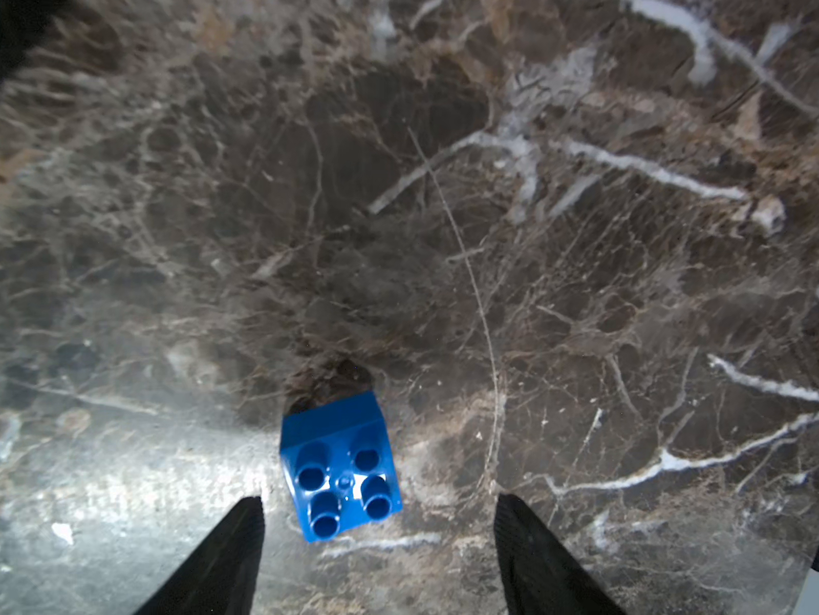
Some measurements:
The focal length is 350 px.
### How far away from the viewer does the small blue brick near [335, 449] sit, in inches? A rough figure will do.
4 inches.

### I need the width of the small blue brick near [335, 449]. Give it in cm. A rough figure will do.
I'd say 3 centimeters.

